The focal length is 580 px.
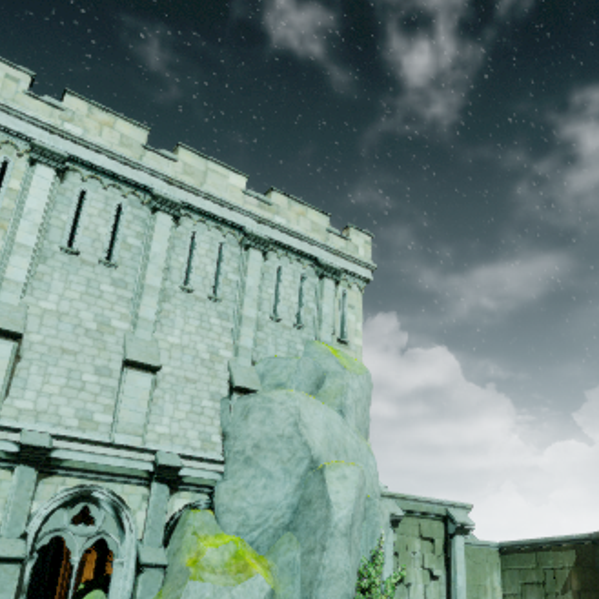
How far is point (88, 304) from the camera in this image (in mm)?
17884

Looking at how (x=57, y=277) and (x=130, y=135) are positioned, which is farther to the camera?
(x=130, y=135)

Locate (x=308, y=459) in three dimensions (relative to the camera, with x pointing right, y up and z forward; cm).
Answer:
(31, -479, 1691)

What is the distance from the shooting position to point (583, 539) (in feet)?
61.5

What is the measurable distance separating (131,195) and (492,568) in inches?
746

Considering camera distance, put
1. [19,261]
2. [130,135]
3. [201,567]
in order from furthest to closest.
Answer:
1. [130,135]
2. [19,261]
3. [201,567]

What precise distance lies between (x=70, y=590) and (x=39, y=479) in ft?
9.31

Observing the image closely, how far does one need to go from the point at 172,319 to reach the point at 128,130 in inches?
254

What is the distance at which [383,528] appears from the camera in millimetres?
16860

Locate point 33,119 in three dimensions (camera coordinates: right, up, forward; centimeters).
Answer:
(-741, 497, 1916)

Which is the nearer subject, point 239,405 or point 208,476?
point 208,476

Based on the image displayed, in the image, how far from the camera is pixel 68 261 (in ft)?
59.8

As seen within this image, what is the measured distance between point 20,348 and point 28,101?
7.67 m

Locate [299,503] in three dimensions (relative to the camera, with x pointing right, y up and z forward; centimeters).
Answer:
(3, -596, 1649)

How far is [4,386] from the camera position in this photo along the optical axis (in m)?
15.3

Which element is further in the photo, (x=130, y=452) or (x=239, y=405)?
(x=239, y=405)

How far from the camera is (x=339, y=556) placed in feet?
49.5

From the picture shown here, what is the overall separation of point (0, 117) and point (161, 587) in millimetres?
13713

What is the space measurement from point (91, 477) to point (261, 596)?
17.6 ft

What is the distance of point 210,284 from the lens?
2031cm

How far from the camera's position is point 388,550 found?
1849 centimetres

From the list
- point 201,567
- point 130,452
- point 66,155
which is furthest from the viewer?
point 66,155

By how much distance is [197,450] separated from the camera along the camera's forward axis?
56.8 feet
